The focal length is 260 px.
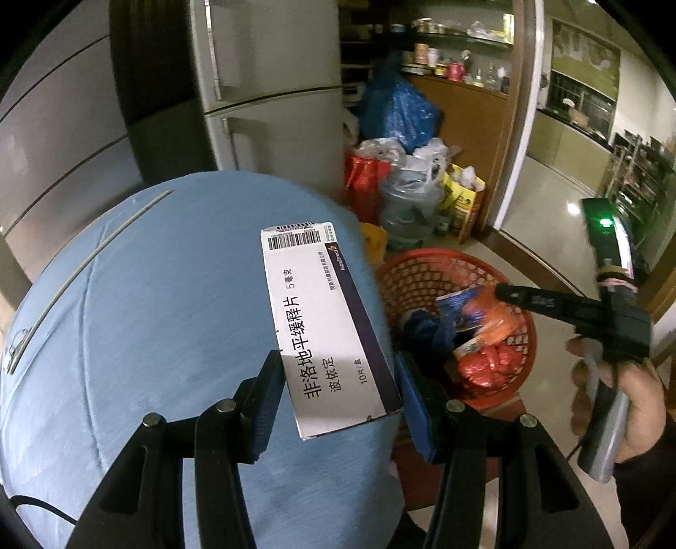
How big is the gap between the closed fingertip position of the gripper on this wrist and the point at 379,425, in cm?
8.6

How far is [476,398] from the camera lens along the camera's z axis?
232 millimetres

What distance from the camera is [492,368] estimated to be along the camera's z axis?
249 mm

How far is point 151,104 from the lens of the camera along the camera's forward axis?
78.3 centimetres

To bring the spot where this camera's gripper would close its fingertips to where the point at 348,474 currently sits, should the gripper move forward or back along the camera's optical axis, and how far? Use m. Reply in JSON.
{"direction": "forward", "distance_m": 0.020}

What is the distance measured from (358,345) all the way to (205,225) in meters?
0.345

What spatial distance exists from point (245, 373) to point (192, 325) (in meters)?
0.086

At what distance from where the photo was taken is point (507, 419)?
31.5 centimetres

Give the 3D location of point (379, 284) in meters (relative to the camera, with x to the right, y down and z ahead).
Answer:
(0.056, -0.007, 0.345)

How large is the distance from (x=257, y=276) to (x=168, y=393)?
0.157 m

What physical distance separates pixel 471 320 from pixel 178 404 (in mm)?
315

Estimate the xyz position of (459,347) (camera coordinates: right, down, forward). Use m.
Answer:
(0.149, 0.071, 0.288)

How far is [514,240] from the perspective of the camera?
1.267m

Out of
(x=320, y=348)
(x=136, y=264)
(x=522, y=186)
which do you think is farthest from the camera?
(x=522, y=186)

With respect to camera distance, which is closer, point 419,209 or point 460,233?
point 419,209

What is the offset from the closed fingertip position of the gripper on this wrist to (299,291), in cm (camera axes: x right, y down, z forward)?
(-1.9, -3.4, 0.3)

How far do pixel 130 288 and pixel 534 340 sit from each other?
547 mm

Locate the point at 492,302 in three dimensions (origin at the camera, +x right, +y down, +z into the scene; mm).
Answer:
(175, 15, 259)

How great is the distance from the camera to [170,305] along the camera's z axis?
25.5cm

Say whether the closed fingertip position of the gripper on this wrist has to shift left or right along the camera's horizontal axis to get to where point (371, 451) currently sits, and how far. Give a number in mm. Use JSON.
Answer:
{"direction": "right", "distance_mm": 25}

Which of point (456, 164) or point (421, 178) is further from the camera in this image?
point (456, 164)

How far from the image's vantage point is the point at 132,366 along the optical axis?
0.203m

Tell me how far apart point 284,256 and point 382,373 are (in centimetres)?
8.2

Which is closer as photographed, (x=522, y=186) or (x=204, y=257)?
(x=204, y=257)

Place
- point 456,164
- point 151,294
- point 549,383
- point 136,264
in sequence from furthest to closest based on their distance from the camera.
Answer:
point 456,164 → point 549,383 → point 136,264 → point 151,294

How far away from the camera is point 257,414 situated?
0.073 m

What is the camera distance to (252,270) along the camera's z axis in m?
0.286
